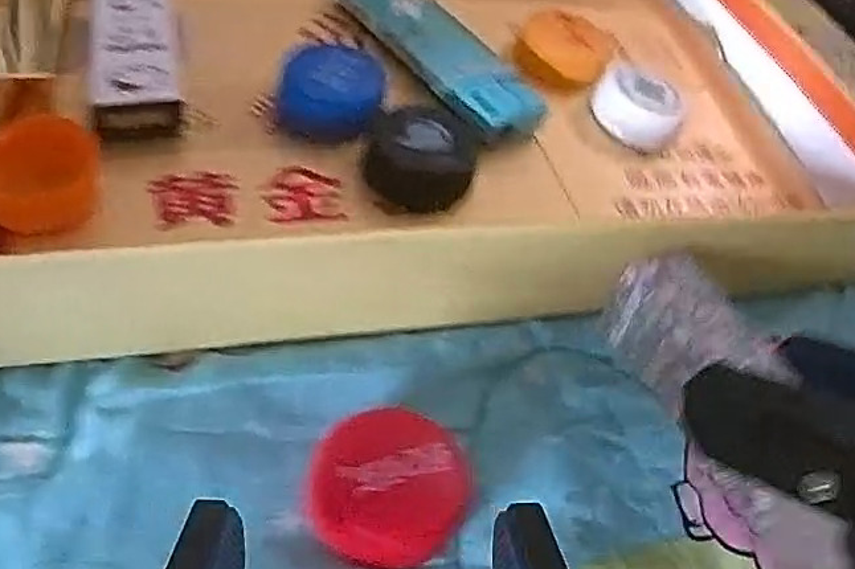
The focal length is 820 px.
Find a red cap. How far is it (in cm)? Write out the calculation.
Pixel: (387, 486)
Endpoints: (314, 451), (459, 530)
Span in pixels = sqrt((459 - 314)^2 + (530 - 451)^2) = 165 px
Actual span: about 3.1 cm
Distance = focal length * actual span / span in pixels = 820 * 3.1 / 165 = 15.4 cm
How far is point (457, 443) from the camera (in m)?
0.17
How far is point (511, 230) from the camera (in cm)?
16.2
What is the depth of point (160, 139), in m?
0.21
